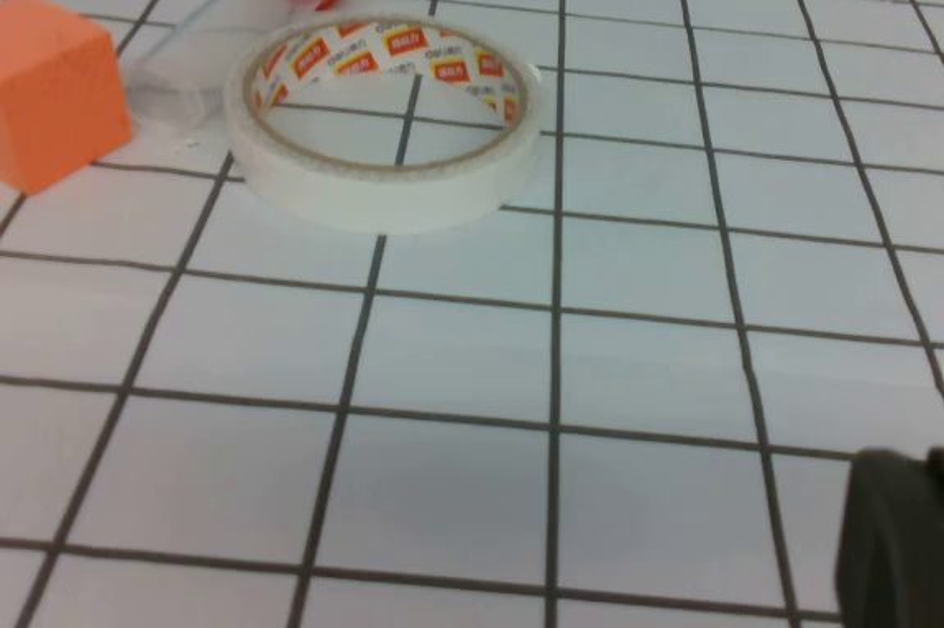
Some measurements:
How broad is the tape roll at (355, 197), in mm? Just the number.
89
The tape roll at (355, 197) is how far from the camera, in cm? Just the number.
27.5
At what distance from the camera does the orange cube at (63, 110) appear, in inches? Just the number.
10.5
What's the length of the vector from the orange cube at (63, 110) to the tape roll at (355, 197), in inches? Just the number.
3.1
